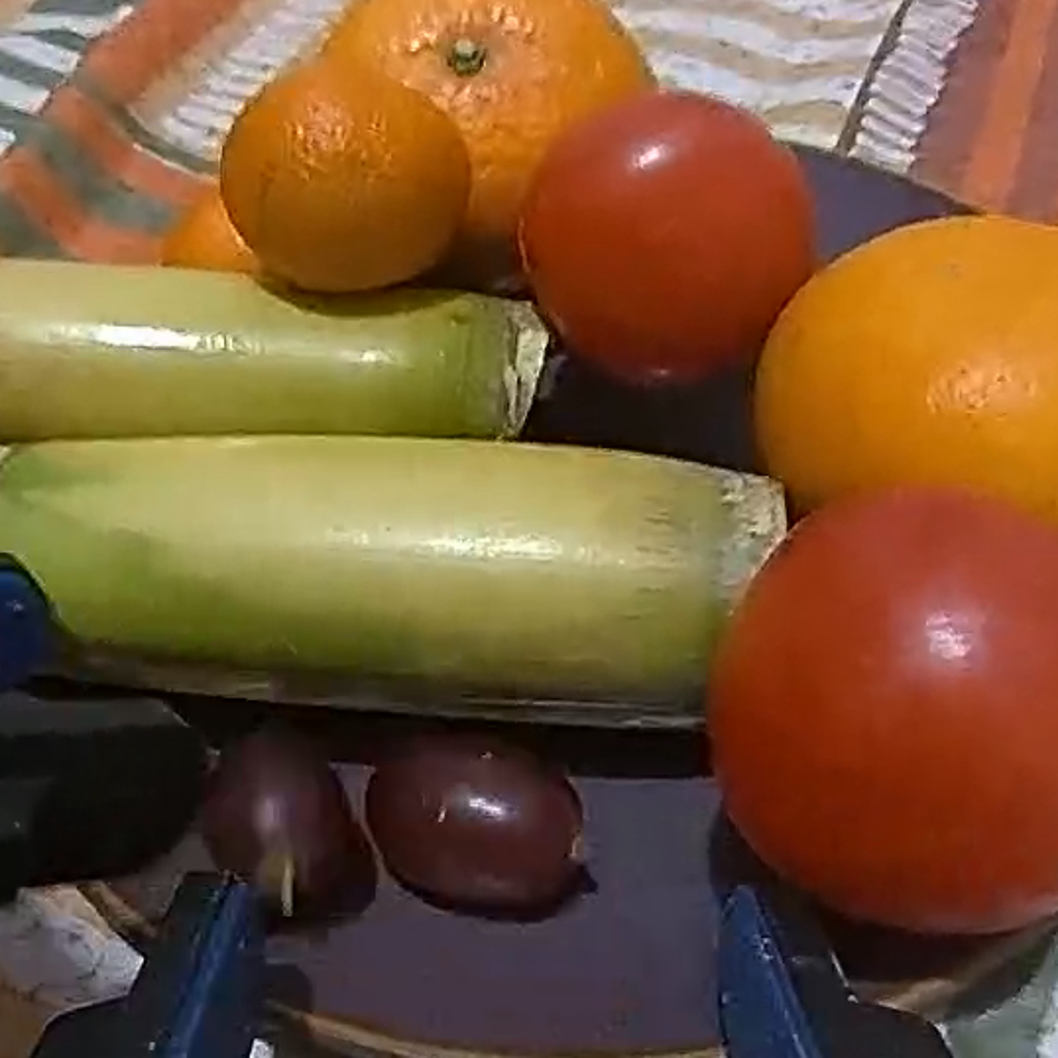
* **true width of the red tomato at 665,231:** 0.041 metres
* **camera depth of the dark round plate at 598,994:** 0.134 metres
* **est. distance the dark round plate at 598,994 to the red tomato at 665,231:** 0.102 metres
